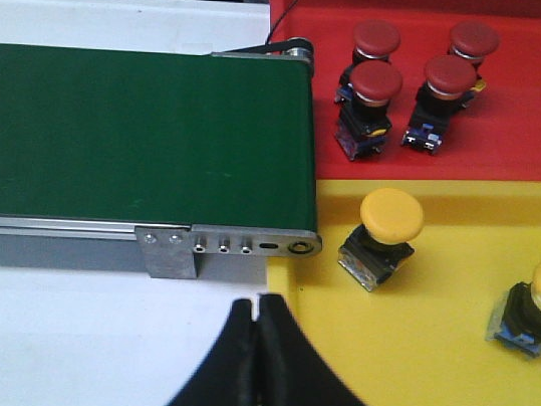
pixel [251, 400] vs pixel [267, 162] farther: Pixel [267, 162]
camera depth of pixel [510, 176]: 38.2 centimeters
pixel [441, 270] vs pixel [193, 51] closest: Pixel [441, 270]
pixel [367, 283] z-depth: 34.5 centimeters
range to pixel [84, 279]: 34.7 centimeters
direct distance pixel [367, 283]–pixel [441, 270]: 6.0 centimeters
